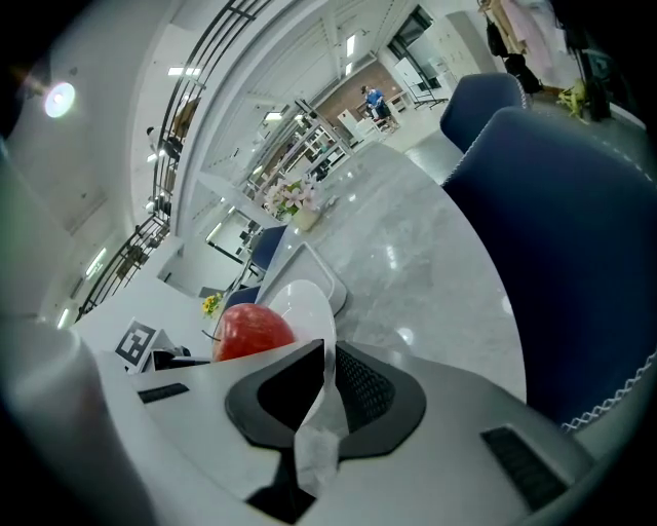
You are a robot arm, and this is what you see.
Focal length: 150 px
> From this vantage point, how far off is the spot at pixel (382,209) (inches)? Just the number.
11.7
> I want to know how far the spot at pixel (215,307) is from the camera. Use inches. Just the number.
40.0
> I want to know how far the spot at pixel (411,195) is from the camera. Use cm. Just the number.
25.4
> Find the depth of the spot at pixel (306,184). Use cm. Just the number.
45.6
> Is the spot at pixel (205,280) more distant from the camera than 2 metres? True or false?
true
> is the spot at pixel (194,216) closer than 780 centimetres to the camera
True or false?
true
